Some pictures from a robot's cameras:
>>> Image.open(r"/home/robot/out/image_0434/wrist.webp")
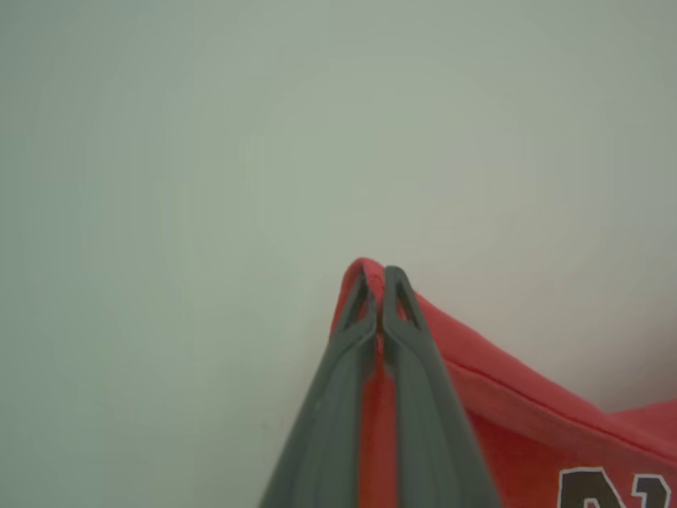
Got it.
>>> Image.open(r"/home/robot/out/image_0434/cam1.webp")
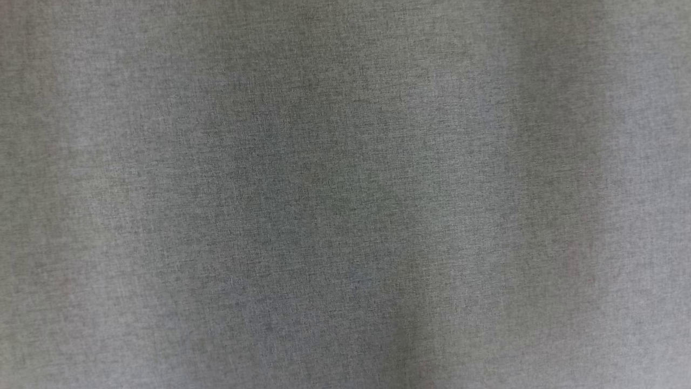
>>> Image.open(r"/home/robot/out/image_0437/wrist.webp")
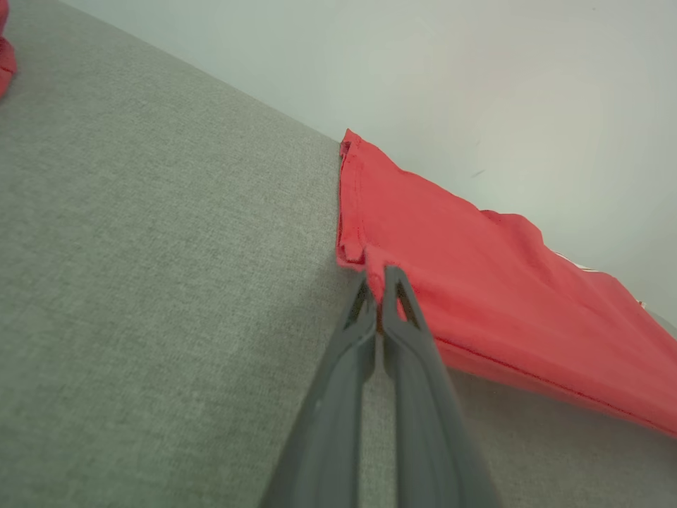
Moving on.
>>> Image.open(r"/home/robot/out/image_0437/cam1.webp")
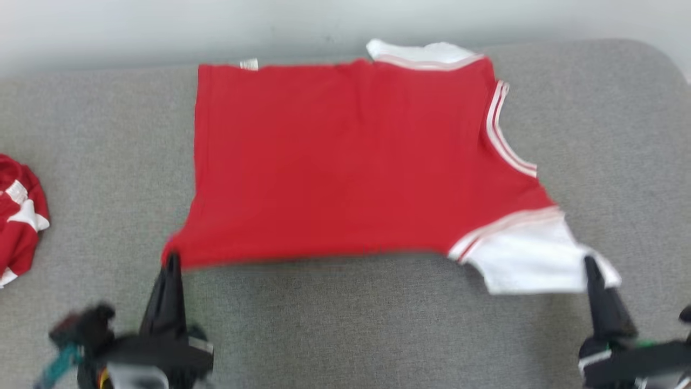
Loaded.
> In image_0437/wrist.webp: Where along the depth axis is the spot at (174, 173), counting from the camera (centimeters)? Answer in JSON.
{"answer_cm": 19.9}
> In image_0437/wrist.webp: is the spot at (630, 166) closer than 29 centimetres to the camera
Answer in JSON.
{"answer": false}
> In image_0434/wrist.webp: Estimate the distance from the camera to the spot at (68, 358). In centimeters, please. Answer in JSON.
{"answer_cm": 17.3}
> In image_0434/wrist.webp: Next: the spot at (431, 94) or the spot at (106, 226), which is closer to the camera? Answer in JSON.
{"answer": "spot at (106, 226)"}
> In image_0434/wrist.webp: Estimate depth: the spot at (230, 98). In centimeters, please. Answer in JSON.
{"answer_cm": 20.5}
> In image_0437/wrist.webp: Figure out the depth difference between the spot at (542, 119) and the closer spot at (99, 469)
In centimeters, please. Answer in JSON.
{"answer_cm": 35.4}
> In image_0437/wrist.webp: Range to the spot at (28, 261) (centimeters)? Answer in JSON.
{"answer_cm": 13.5}
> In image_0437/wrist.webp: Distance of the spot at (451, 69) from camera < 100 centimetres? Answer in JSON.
{"answer": true}
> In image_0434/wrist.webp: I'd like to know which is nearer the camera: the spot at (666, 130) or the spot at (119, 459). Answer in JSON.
{"answer": "spot at (119, 459)"}
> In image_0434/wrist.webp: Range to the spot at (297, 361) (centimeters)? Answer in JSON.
{"answer_cm": 19.5}
